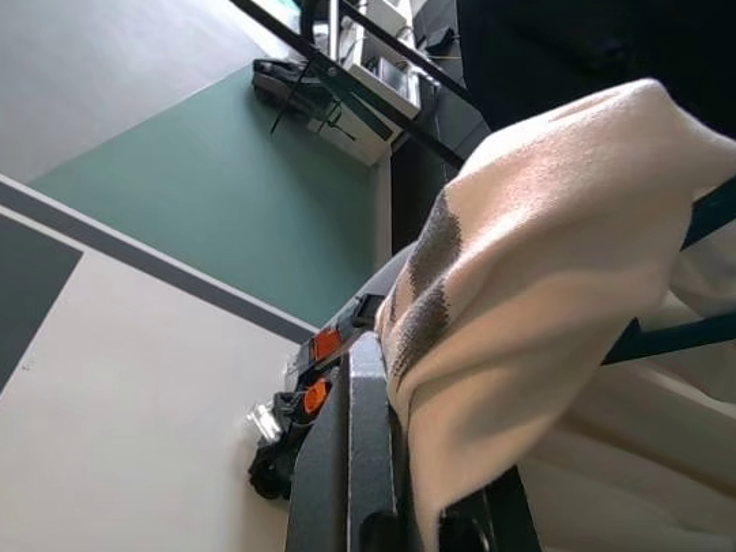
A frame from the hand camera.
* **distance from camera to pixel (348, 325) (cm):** 123.4
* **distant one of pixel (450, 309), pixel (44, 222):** pixel (44, 222)
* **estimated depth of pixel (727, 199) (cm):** 8.0
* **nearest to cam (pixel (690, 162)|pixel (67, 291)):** pixel (690, 162)
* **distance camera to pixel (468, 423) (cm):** 6.5
